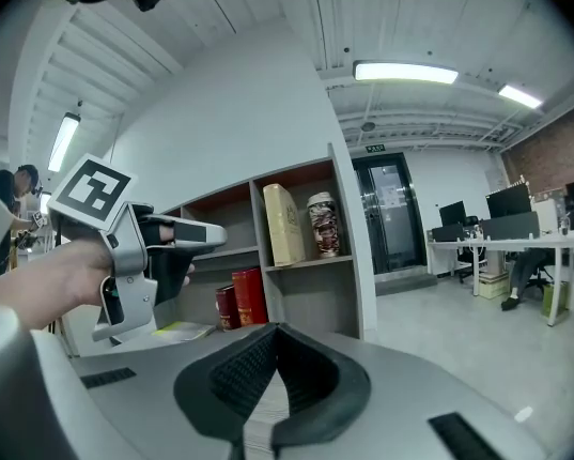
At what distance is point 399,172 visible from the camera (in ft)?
8.895

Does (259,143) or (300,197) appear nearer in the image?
(300,197)

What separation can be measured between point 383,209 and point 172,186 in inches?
122.21

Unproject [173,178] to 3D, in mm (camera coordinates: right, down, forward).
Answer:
(-611, -292, 754)

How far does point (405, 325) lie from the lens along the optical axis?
139.1 cm

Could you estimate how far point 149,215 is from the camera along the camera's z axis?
12.8 cm

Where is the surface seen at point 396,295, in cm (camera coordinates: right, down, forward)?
(175.6, 102.3, 218.3)

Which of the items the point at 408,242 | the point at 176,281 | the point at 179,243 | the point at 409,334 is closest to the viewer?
the point at 179,243

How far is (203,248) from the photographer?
0.175 m

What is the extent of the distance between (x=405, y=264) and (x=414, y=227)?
706 millimetres

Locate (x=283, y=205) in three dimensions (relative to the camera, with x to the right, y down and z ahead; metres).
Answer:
(-0.009, -0.066, 0.440)

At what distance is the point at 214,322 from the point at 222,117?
3.294ft

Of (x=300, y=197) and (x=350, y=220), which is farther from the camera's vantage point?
(x=300, y=197)

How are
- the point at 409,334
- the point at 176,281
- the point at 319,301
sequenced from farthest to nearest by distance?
1. the point at 409,334
2. the point at 319,301
3. the point at 176,281

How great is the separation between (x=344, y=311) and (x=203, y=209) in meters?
0.680

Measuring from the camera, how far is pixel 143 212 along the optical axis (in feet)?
0.406

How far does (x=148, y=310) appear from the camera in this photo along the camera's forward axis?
0.109 meters

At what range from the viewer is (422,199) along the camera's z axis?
2522 millimetres

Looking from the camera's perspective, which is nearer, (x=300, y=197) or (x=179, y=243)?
(x=179, y=243)

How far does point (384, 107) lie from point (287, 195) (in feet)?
8.407

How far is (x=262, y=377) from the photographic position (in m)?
0.076

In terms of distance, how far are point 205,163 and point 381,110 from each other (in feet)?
8.300

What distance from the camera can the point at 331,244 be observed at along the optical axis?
45.2 centimetres
